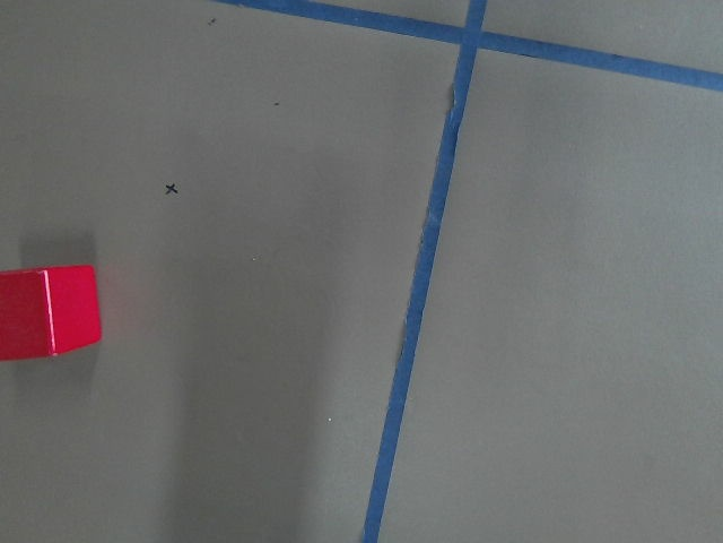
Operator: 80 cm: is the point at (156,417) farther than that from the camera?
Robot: no
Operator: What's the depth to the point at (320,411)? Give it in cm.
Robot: 33.6
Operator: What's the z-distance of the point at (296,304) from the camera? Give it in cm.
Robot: 33.3
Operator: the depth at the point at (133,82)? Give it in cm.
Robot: 32.9
